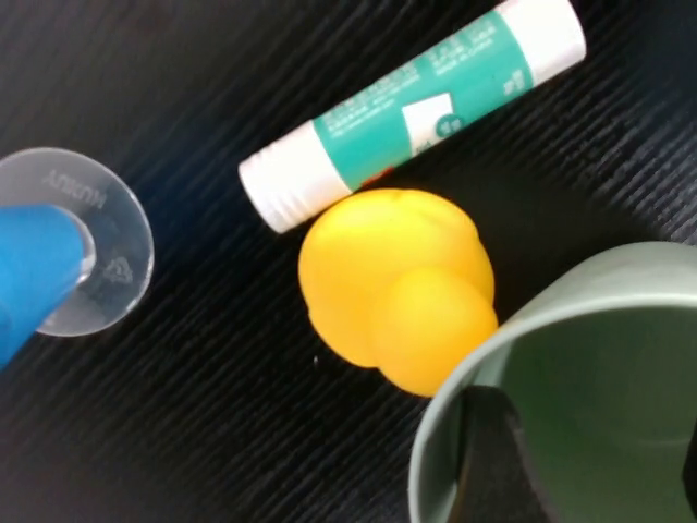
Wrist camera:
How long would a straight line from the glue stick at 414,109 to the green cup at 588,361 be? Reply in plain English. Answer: Estimated: 82 millimetres.
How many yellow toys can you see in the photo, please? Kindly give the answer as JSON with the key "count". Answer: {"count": 1}
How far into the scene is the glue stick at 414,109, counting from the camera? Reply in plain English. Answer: Estimated at 153 millimetres.
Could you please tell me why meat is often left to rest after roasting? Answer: Resting helps the meat keep its juices when it is carved.
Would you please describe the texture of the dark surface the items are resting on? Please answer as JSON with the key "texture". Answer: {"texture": "fine ridges or grooves"}
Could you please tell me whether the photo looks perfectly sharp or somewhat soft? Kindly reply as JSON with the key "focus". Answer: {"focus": "somewhat soft"}
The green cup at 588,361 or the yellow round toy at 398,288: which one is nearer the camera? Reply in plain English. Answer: The yellow round toy, I think.
